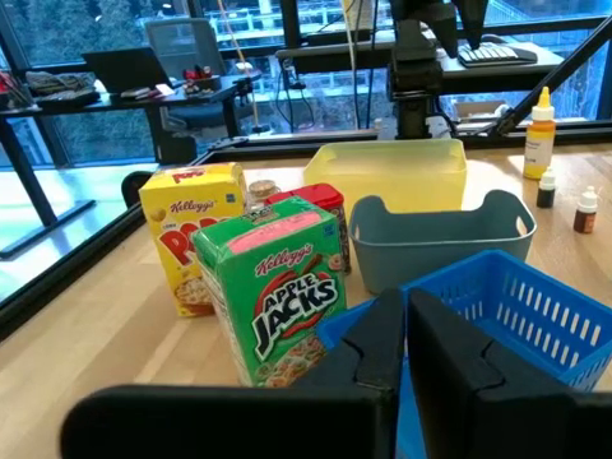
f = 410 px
> Should someone behind the camera, looking the same way, grab the yellow box at [194, 196] with their right or left hand to avoid reaching across their body?
[A] left [B] right
[A] left
> Would it be wrong to say the part of the blue basket at [559, 329] is in the left half of the picture?
[A] no [B] yes
[B] yes
